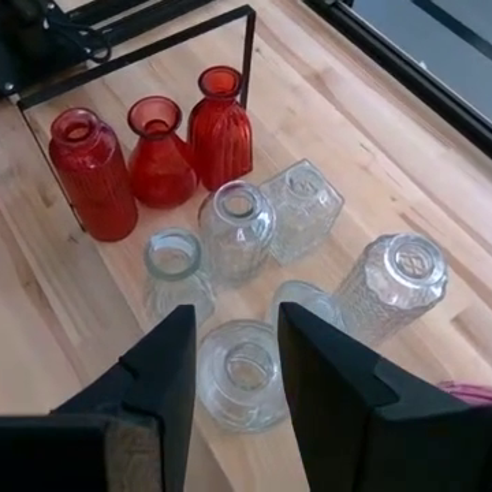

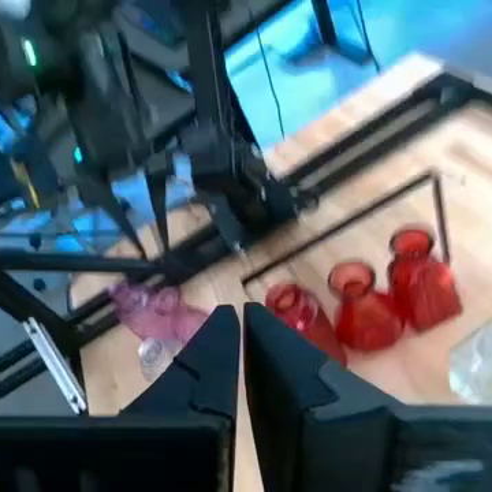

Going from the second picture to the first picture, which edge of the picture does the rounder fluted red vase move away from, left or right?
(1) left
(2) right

(2)

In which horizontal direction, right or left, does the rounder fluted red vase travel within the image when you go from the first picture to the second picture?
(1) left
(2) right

(2)

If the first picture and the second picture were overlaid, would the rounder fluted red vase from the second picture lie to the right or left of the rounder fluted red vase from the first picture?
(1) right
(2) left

(1)

